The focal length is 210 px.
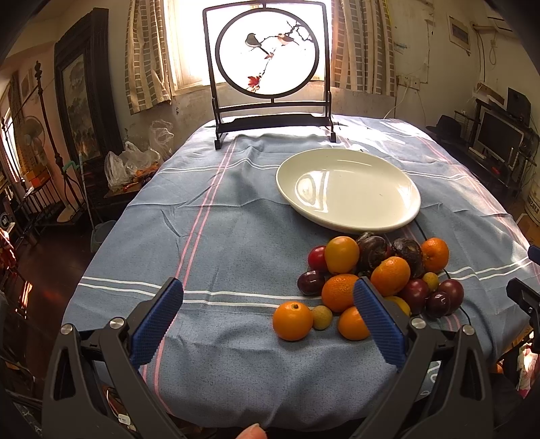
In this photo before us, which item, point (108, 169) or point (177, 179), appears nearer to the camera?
point (177, 179)

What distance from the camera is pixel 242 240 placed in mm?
285

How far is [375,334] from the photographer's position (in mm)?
79

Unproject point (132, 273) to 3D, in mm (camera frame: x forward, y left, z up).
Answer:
(242, 190, -73)

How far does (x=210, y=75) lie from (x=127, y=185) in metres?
0.897

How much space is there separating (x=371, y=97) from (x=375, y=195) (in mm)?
1147

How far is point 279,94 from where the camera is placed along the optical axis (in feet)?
1.761

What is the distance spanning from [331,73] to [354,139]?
0.662 m

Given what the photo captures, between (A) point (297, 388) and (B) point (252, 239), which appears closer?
(A) point (297, 388)

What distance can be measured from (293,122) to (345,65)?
0.718 meters

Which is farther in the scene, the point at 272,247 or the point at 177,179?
the point at 177,179

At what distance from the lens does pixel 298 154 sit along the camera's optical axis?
15.92 inches

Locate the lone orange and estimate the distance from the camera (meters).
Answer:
(292, 321), 0.164 meters

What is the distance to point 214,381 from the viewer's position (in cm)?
13.8

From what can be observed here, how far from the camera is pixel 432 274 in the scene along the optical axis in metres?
0.186

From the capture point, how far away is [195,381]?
0.137 metres

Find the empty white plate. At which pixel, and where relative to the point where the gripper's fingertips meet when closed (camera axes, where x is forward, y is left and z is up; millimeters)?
(347, 188), offset (223, -145, 94)

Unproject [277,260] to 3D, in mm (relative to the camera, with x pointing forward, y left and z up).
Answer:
(256, -13, -48)

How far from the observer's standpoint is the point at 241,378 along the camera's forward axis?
0.465 feet

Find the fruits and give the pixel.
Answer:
(374, 280)
